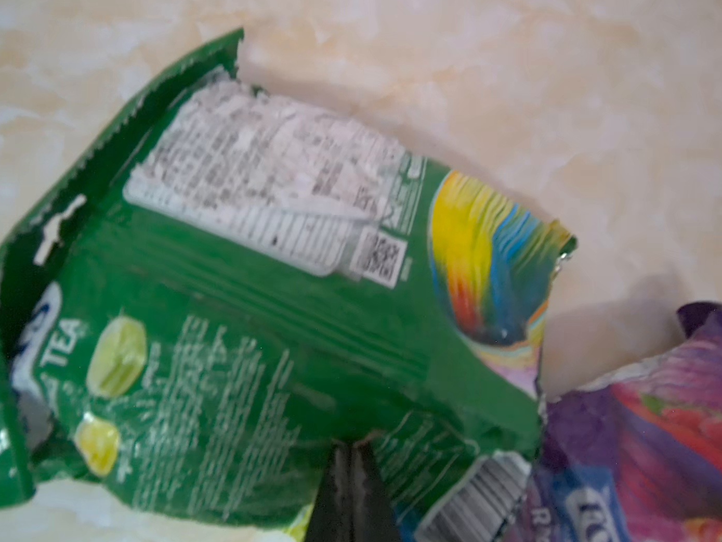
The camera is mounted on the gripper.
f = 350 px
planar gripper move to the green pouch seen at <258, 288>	22 millimetres to the left, 47 millimetres up.
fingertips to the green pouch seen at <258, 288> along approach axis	7 millimetres.
